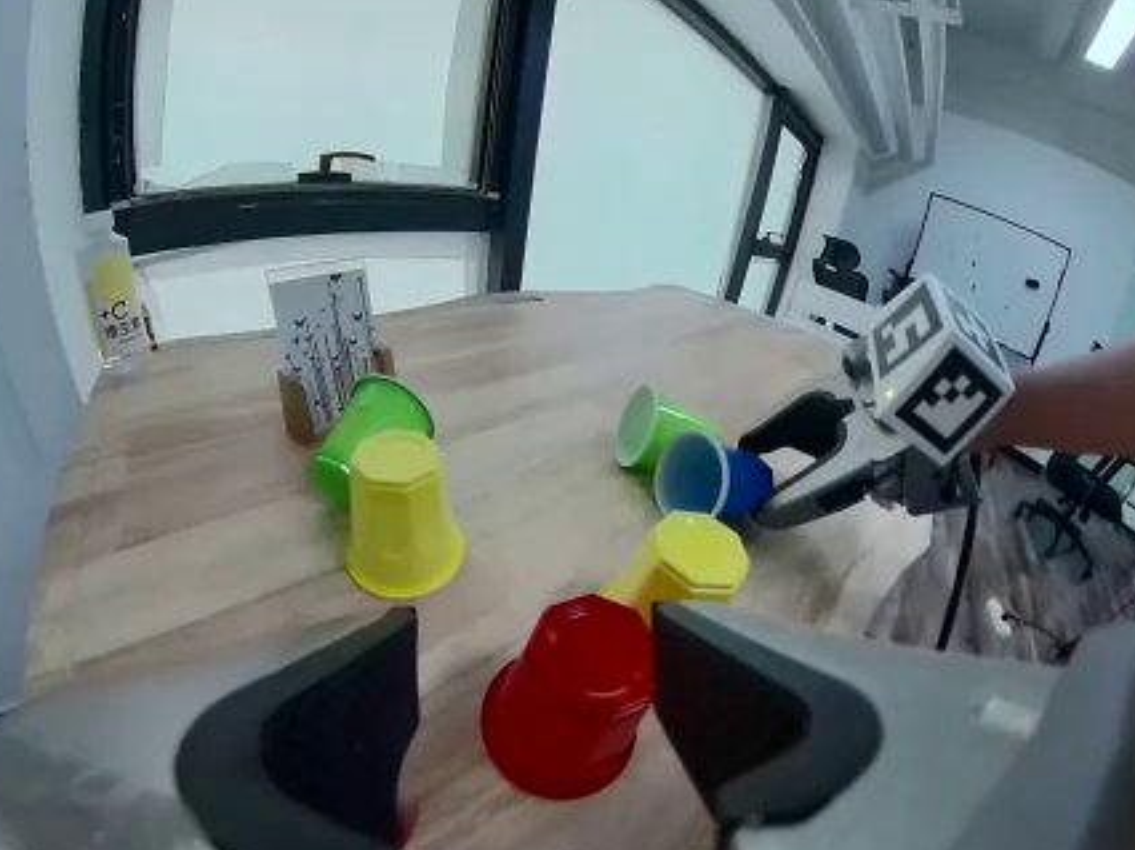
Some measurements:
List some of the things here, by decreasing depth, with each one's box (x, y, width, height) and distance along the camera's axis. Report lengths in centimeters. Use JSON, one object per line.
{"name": "black office chair", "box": [813, 234, 56, 67], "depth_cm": 205.0}
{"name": "white patterned card", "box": [266, 261, 110, 173], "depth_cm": 31.9}
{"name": "green cup", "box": [615, 384, 107, 90], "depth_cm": 31.7}
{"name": "green cup", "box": [312, 376, 122, 133], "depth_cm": 27.5}
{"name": "yellow cup", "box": [346, 429, 118, 171], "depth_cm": 20.1}
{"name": "yellow cup", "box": [602, 512, 147, 114], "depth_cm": 16.6}
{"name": "red cup", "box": [480, 594, 173, 205], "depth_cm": 11.5}

